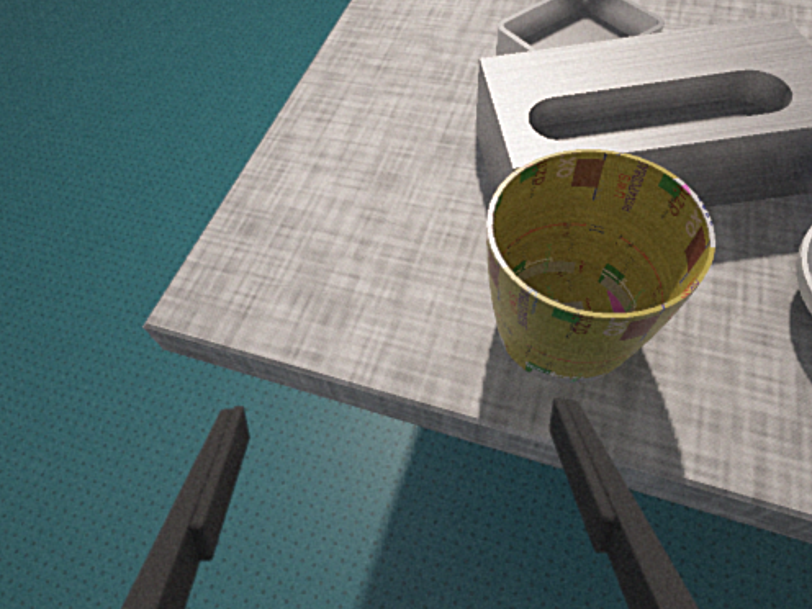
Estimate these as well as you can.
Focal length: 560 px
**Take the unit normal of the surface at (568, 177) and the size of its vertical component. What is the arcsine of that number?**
4 deg

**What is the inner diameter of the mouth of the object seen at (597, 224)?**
7.8 cm

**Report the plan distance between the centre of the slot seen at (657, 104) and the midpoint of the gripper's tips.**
22.9 cm

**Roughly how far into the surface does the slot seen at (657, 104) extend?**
1.8 cm

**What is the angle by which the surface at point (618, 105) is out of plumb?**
0 deg

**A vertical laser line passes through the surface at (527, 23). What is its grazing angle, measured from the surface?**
1 deg

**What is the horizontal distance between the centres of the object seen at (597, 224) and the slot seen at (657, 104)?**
11.1 cm

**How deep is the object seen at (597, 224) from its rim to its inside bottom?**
7.2 cm

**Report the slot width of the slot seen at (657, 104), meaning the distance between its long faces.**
3.4 cm

